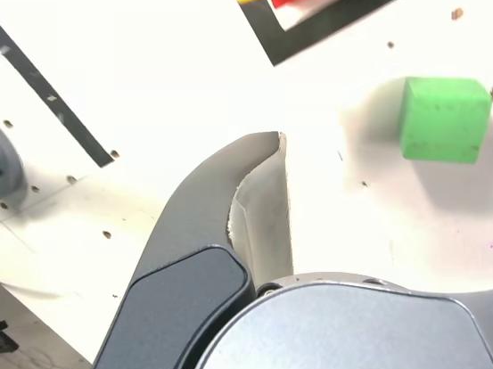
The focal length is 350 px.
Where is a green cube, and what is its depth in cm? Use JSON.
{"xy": [444, 110], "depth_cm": 18.7}
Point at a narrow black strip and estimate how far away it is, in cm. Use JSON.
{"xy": [80, 136], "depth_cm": 30.0}
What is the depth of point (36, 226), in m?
0.38
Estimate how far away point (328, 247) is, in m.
0.30
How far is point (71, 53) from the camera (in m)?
0.26
